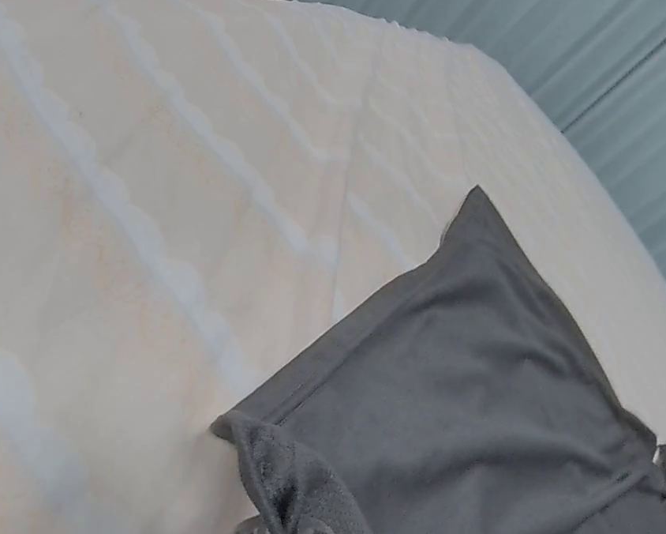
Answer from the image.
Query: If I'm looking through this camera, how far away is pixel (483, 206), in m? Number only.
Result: 0.354
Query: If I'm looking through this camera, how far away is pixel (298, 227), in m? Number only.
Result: 0.221
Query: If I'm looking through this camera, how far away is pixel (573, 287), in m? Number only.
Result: 0.441
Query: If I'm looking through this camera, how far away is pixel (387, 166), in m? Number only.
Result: 0.324
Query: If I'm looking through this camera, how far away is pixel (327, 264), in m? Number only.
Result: 0.214
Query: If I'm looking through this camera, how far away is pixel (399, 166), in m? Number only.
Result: 0.337
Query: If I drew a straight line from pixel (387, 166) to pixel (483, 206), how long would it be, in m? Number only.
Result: 0.096
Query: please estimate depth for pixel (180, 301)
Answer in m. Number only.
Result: 0.154
